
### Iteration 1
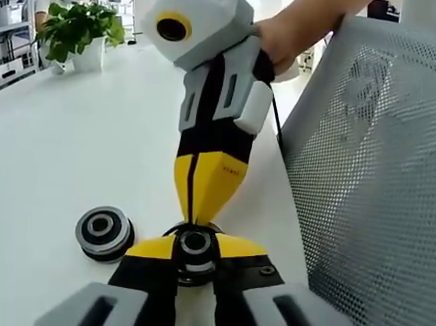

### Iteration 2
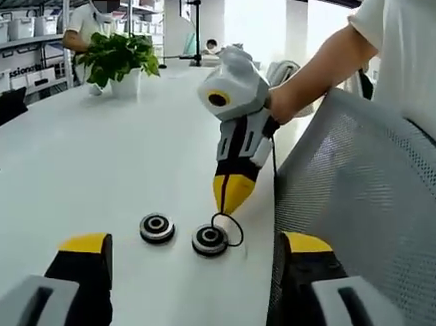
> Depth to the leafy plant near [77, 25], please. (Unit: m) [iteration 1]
0.490 metres or so.
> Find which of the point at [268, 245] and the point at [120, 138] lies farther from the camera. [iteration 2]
The point at [120, 138] lies farther out.
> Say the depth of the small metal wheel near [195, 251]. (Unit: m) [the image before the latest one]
It's 0.120 metres away.
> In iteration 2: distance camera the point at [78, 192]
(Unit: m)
Looks like 0.301 metres.
